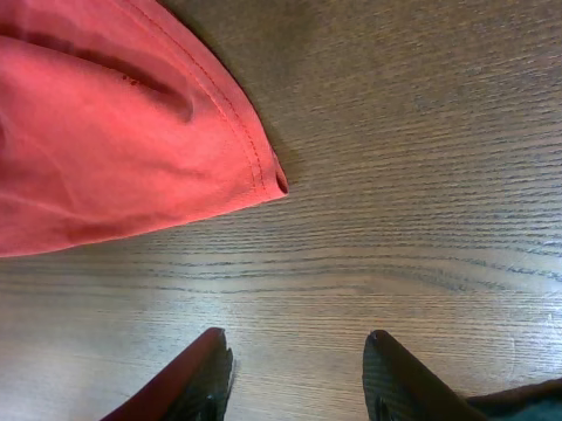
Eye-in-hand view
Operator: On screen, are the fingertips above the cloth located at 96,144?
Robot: No.
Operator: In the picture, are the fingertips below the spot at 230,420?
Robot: No.
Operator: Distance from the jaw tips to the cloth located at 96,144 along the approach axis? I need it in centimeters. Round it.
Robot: 15 cm more.
